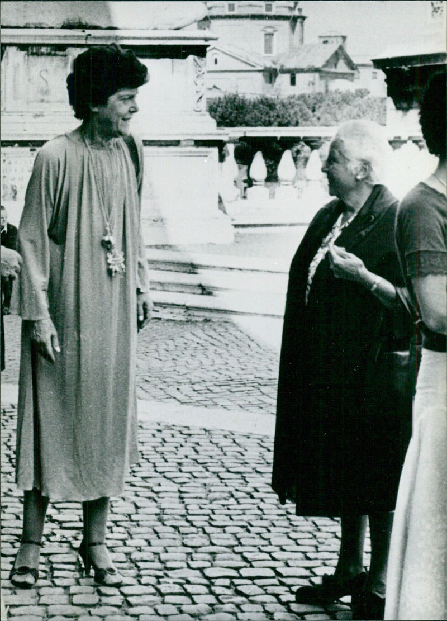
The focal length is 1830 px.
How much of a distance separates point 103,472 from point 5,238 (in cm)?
92

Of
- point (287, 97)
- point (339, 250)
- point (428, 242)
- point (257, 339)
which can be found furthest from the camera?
point (257, 339)

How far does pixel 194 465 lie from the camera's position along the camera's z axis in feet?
28.0

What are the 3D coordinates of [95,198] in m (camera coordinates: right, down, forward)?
(-0.45, -0.39, 6.40)

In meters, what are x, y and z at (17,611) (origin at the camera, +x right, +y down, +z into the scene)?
(-0.70, 1.02, 6.18)

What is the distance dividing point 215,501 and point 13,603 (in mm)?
1739

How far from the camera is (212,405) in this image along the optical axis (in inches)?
391

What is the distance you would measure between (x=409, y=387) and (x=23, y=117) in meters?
2.85

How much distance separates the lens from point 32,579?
256 inches

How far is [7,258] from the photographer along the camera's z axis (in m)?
6.22

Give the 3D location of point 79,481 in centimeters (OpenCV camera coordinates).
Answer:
(-52, 62, 658)

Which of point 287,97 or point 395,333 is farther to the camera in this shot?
point 287,97

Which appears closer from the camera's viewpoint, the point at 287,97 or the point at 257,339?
the point at 287,97

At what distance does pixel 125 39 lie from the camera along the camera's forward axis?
24.1 ft

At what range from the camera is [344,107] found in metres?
7.09

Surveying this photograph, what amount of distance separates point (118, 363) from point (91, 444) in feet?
1.01

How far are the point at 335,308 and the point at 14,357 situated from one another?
197 inches

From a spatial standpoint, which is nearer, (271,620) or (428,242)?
(428,242)

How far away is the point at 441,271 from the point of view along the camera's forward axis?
501 cm

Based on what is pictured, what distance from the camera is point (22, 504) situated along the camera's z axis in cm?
777

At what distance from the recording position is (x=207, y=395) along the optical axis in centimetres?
1019

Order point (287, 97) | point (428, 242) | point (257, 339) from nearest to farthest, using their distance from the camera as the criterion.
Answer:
1. point (428, 242)
2. point (287, 97)
3. point (257, 339)

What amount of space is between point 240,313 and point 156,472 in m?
2.35
